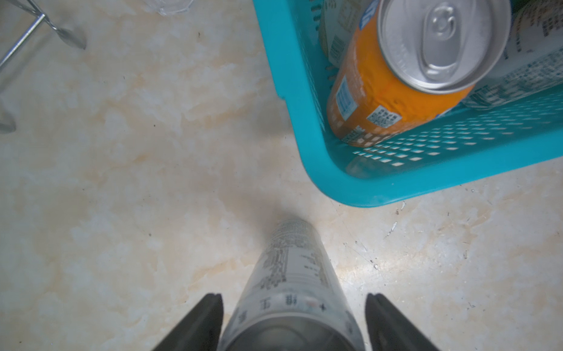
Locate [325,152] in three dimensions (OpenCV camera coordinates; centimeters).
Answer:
(2.2, -1.0, 9.9)

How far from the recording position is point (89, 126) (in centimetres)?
21.2

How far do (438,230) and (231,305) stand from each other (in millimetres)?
219

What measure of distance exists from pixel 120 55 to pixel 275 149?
0.579ft

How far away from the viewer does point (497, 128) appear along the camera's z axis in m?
0.13

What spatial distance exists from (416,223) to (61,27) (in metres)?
0.39

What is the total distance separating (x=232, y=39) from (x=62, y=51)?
0.17 metres

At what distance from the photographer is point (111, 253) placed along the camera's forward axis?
212mm

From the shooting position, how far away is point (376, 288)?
19.8 centimetres

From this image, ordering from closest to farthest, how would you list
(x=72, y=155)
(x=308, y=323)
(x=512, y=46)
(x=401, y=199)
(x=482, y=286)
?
(x=308, y=323) → (x=401, y=199) → (x=512, y=46) → (x=482, y=286) → (x=72, y=155)

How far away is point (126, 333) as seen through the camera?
0.21m

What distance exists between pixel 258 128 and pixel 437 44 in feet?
0.48

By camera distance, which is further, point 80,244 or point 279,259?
point 80,244

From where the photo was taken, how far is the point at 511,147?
0.10 m

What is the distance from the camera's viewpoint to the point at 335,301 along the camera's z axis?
0.249 feet

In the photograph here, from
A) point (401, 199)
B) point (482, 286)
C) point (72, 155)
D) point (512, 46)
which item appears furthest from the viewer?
point (72, 155)

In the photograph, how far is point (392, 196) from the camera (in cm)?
9.9

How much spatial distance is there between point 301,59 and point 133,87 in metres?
0.19

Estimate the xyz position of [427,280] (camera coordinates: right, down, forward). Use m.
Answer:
(0.146, 0.099, 0.195)

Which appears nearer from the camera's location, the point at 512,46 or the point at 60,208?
the point at 512,46

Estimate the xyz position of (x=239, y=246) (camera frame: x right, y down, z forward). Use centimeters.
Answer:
(-4.2, 6.7, 20.5)

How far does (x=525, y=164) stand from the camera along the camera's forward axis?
9.6 centimetres

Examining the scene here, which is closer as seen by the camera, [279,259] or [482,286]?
[279,259]
